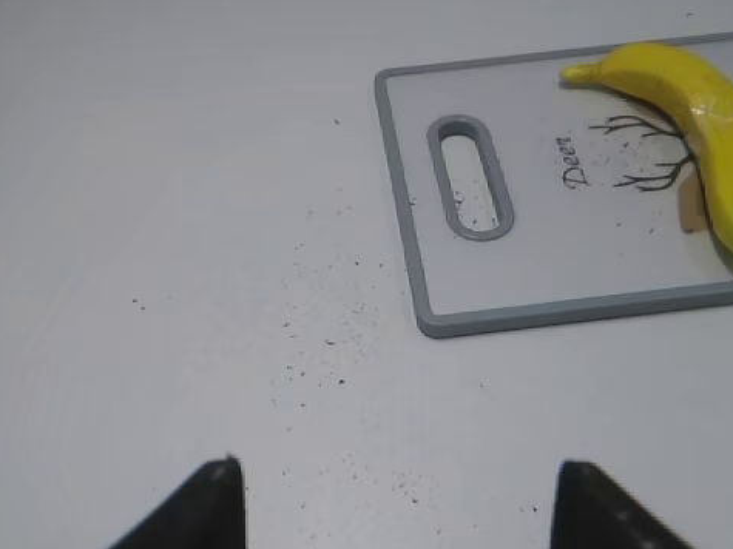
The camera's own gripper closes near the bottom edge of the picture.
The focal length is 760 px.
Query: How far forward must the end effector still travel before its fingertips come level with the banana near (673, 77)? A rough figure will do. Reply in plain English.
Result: Approximately 0.39 meters.
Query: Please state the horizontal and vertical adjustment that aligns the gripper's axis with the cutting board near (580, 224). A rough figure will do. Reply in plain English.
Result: The in-plane displacement from the gripper axis to the cutting board near (580, 224) amounts to 0.11 meters to the right and 0.03 meters down.
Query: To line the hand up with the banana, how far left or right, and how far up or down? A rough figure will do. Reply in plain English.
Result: Adjust 0.17 meters to the right and 0.05 meters up.
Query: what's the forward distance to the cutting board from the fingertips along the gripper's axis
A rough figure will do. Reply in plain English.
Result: The cutting board: 0.33 meters.
